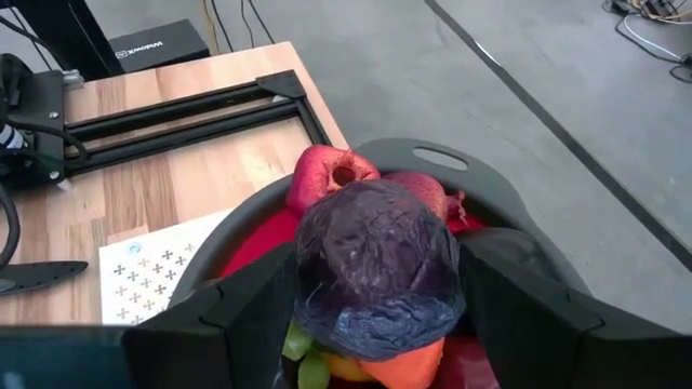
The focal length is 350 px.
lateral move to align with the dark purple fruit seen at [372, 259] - 0.3 cm to the left
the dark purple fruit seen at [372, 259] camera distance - 9.8 cm
